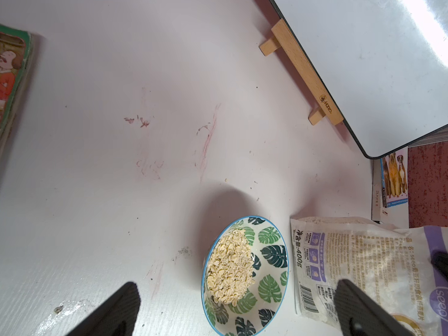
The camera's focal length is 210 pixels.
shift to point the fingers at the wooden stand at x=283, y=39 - 7.0cm to the right, 11.9cm up
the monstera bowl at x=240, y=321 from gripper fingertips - 17.2cm
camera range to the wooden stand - 31.2cm
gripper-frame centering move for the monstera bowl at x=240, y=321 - 0.4cm to the right, 15.6cm down
